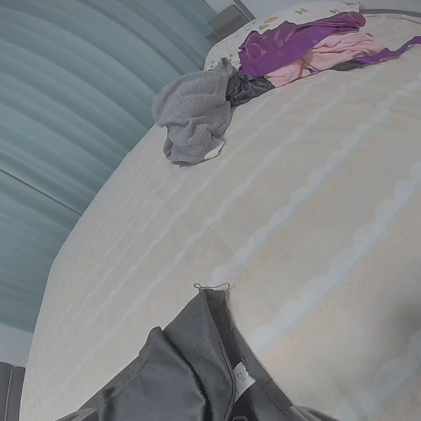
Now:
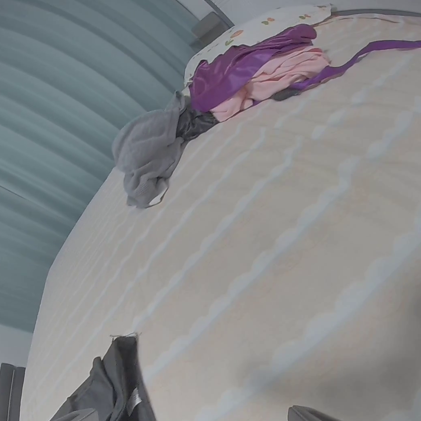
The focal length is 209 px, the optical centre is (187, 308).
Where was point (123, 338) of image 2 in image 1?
[211, 292]
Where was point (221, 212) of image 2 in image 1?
[325, 148]
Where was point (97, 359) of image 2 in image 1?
[155, 331]
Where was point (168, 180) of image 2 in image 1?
[222, 137]
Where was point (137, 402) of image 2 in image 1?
[248, 383]
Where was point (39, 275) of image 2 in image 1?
[41, 270]
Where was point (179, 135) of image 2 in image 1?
[228, 98]
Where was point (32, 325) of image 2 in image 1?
[33, 322]
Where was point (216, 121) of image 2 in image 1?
[272, 86]
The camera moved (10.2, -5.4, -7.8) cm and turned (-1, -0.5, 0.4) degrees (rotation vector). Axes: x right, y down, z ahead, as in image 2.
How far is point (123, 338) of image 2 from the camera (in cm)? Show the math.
Match in image 1: (211, 292)
Lens distortion: small
Without the rotation = (211, 292) rotated by (1, 0.5, -0.4) degrees = (213, 288)
Shift in x = 213 - 123 = 90 px
Pixels from centre = 213 - 187 = 26 px
Depth = (focal length × move right - pixels from centre × move ahead) / shift = (209 × 10.2 - 26 × (-7.8)) / 90 = (2131.8 - (-202.8)) / 90 = 2334.6 / 90 = 25.9 cm
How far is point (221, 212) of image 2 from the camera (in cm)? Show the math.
Match in image 1: (325, 148)
Lens distortion: too large to triangulate
Estimated depth ≈ 23.3 cm
